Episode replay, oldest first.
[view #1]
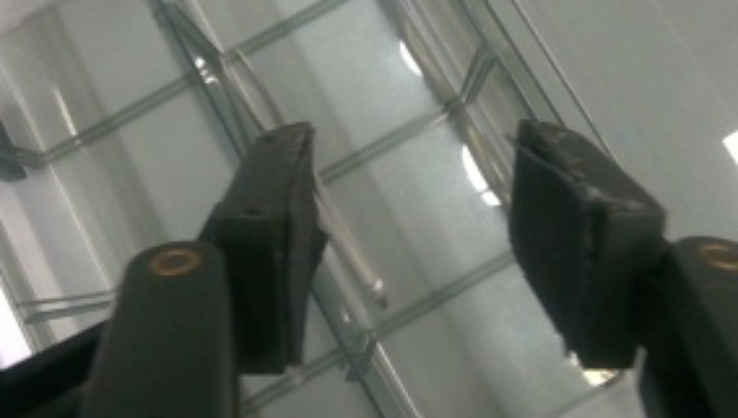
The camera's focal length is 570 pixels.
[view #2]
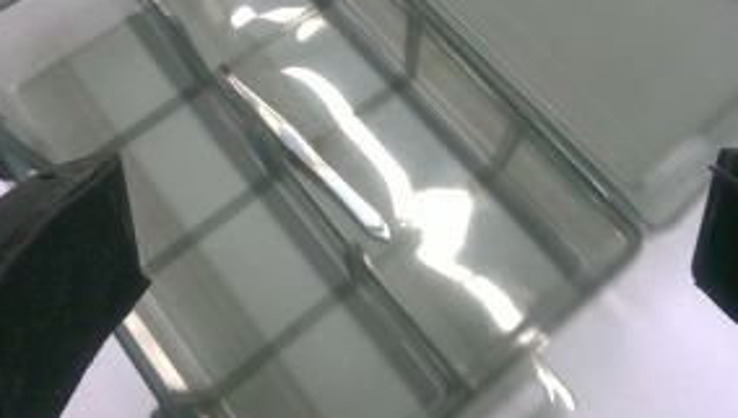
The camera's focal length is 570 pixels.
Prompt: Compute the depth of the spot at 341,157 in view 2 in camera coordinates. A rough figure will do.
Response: Seen from the camera, the spot at 341,157 in view 2 lies at a depth of 21 centimetres.

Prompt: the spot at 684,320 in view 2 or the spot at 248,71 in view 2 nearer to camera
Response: Of the spot at 248,71 in view 2 and the spot at 684,320 in view 2, the one nearer the lens is the spot at 684,320 in view 2.

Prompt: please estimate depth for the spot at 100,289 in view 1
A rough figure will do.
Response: The spot at 100,289 in view 1 sits 18 centimetres from the camera.

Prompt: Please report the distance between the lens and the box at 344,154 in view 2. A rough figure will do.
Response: The depth of the box at 344,154 in view 2 is 21 centimetres.

